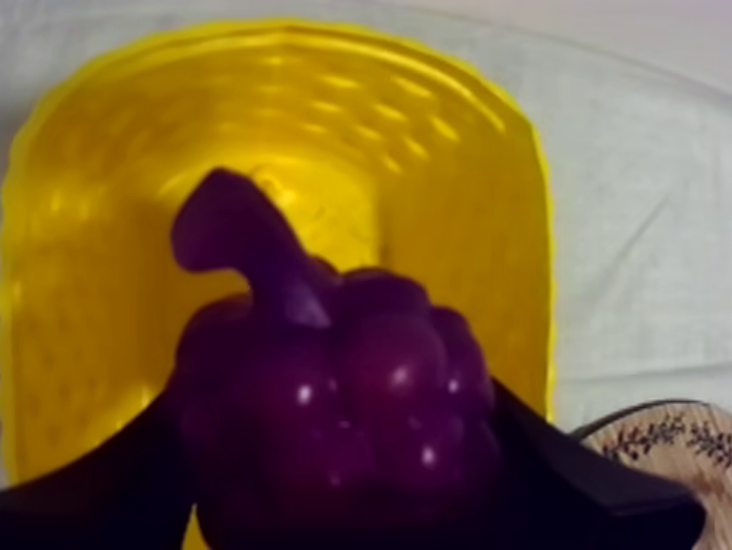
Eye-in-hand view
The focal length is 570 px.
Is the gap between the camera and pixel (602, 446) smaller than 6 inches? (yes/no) no
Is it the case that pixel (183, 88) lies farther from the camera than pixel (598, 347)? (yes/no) no
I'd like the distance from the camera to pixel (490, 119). Depth: 8.2 inches.
